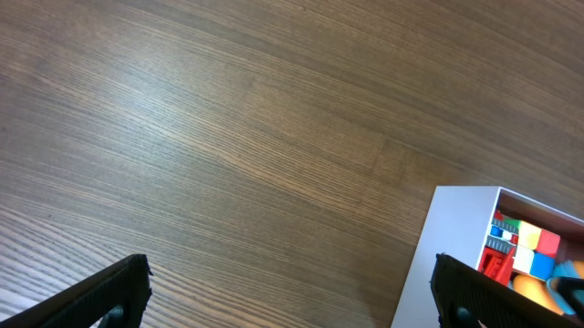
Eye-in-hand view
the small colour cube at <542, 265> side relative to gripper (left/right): right
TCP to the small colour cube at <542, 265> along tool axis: 6.1 inches
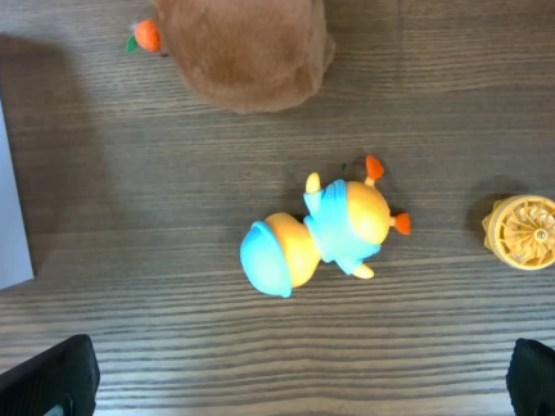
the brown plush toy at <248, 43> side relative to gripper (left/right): left
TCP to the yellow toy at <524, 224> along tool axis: 6.9 inches
